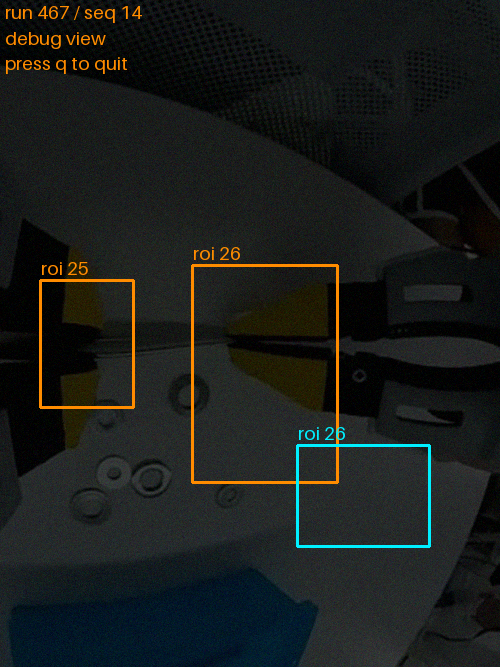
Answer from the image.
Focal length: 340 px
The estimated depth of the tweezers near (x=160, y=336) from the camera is 5.5 inches.
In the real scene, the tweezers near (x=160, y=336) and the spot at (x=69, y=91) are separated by 4.8 inches, point to point.
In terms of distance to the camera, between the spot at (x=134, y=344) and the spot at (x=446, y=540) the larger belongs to the spot at (x=446, y=540).
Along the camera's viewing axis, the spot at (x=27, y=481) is 4.3 inches out.
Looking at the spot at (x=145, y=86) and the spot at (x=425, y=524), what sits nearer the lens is the spot at (x=145, y=86).
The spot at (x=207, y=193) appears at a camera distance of 5.7 inches.
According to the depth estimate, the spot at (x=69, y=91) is 4.1 inches from the camera.
